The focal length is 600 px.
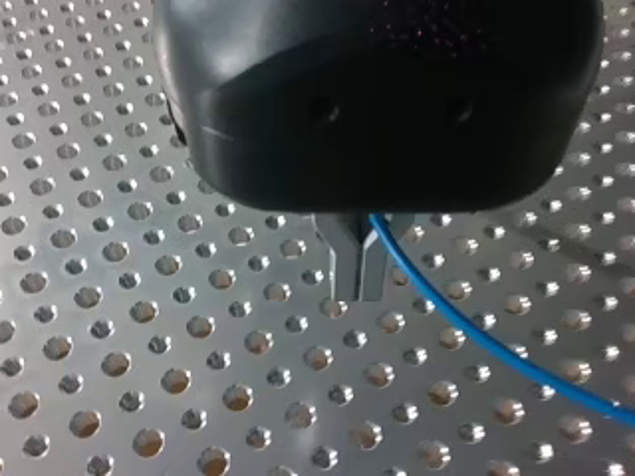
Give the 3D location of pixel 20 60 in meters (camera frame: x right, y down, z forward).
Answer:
(-0.135, -0.081, 0.278)

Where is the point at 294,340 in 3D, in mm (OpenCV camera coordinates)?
(-8, 34, 197)

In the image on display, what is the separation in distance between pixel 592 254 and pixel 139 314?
0.164m

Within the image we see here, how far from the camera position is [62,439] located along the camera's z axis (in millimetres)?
174

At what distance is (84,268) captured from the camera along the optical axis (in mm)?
213

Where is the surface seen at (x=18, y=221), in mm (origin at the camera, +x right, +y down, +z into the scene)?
(-110, -6, 223)

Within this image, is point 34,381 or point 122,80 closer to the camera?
point 34,381

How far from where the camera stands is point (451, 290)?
0.695ft

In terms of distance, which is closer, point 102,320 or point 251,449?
point 251,449

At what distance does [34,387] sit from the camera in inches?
7.21

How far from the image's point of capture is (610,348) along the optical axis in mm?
200

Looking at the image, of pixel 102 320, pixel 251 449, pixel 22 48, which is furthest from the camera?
pixel 22 48

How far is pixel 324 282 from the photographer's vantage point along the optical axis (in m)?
0.211

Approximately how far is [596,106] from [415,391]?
0.550ft

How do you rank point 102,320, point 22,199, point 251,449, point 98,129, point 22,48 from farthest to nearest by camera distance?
point 22,48, point 98,129, point 22,199, point 102,320, point 251,449

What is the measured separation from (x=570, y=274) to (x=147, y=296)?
0.490 feet

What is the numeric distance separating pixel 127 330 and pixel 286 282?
55mm

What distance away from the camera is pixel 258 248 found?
219 millimetres

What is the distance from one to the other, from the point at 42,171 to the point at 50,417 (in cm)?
10.3

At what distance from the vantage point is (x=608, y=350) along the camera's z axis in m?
0.199

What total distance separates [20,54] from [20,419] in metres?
0.182

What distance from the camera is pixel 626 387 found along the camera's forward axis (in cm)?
19.2

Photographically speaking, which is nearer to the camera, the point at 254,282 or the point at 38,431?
the point at 38,431
